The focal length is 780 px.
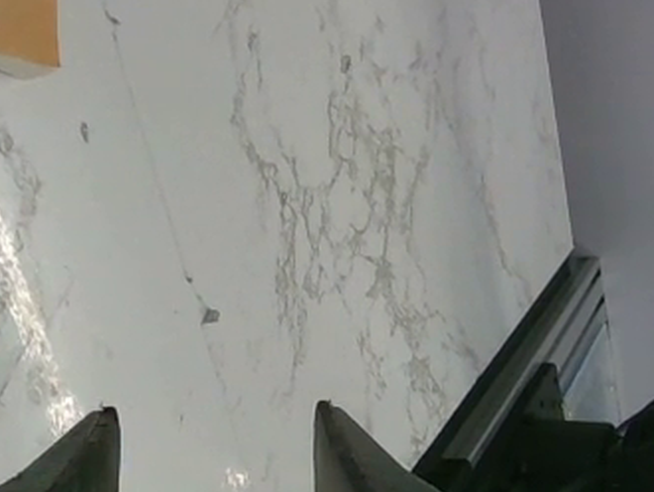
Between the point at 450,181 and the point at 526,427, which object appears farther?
the point at 526,427

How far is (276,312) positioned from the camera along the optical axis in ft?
1.139

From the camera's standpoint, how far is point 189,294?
0.298 meters

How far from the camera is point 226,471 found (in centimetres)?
31.0

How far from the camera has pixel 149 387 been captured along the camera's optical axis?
0.276 metres

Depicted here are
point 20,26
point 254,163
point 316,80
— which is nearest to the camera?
point 20,26

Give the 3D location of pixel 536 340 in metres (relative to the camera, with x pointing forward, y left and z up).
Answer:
(0.649, -0.167, -0.077)

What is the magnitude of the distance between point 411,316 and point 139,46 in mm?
241

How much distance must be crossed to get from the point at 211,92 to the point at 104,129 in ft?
0.209

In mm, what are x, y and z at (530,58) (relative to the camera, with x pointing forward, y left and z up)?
(679, -163, 151)

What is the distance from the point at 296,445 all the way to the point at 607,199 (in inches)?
21.70

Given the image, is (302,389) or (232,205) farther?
(302,389)

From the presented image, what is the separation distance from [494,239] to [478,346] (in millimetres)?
84

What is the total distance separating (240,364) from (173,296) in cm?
5.0

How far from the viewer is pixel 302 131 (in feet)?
1.232

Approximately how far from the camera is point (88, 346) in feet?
0.827

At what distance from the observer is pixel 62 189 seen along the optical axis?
24.9 centimetres

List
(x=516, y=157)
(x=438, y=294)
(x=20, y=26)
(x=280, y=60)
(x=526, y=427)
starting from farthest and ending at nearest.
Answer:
(x=516, y=157) → (x=526, y=427) → (x=438, y=294) → (x=280, y=60) → (x=20, y=26)

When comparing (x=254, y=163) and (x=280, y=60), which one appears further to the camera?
(x=280, y=60)

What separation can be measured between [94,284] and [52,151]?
4.6 cm

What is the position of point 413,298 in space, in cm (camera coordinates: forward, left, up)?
(46.7, -4.9, -3.2)

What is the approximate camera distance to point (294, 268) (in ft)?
1.189

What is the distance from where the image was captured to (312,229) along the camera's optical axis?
0.377 m
